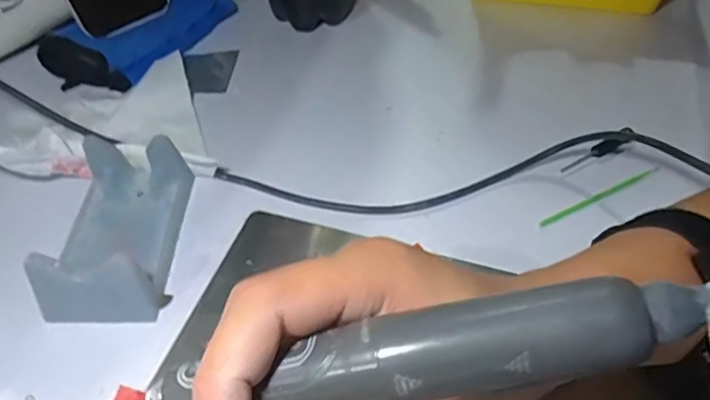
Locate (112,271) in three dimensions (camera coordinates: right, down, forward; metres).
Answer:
(-0.121, 0.036, 0.286)

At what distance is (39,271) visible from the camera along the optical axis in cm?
28.1

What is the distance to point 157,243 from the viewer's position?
12.97 inches

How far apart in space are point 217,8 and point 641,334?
0.438m

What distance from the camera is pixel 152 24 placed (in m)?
0.475

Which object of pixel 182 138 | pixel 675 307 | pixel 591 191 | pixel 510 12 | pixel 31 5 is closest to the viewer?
pixel 675 307

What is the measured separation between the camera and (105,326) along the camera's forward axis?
30.5 centimetres

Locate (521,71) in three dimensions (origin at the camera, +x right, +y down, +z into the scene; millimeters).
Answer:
(127, -98, 439)

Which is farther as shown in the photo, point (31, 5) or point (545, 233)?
point (31, 5)

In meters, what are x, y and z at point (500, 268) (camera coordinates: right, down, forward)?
(0.083, 0.039, 0.328)

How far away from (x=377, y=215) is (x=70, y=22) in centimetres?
29.5

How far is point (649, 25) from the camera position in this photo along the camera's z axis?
509 millimetres

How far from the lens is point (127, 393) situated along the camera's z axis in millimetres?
276

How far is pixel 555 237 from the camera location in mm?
341

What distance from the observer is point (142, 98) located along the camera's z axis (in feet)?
1.362

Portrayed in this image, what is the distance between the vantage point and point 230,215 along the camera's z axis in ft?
1.163

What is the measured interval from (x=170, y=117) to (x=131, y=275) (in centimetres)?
15.4

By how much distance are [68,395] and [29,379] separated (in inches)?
0.91

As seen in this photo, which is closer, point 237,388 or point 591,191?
point 237,388

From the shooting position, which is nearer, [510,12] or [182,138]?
[182,138]

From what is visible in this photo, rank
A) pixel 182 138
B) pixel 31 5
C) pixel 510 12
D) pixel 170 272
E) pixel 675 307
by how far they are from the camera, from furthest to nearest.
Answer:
pixel 510 12
pixel 31 5
pixel 182 138
pixel 170 272
pixel 675 307

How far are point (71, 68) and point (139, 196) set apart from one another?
0.495ft

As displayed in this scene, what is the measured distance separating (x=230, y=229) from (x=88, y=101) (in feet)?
0.543
